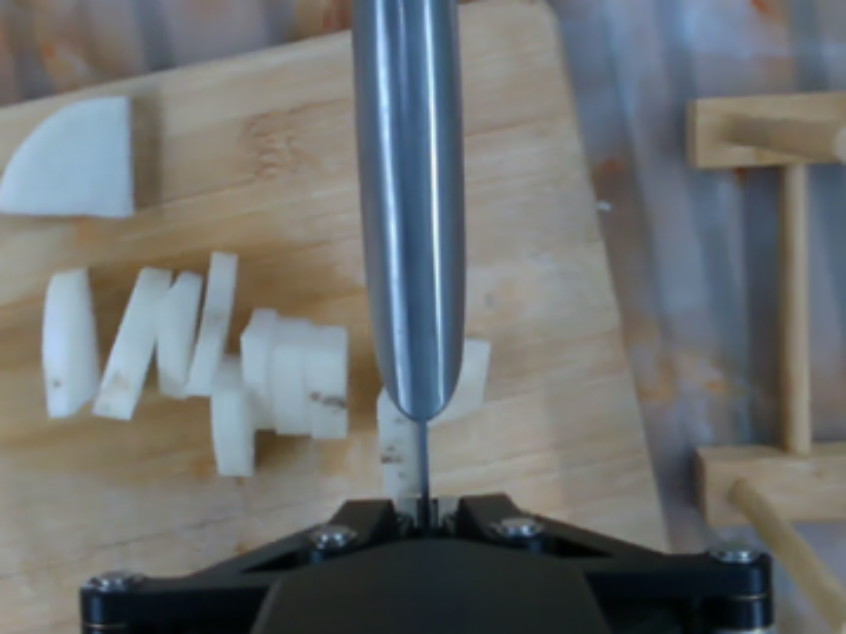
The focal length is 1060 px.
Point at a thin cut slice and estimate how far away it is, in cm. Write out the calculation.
Position in the image: (67, 175)
Edge pixels: (12, 156), (130, 156)
Size in pixels = 130 - 12 = 118 px
True size ≈ 3.4 cm
Depth = focal length · true size / size in pixels = 1060 · 3.4 / 118 = 30.5 cm
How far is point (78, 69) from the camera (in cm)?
33.7
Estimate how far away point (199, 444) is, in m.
0.332
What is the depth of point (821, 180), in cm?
34.2
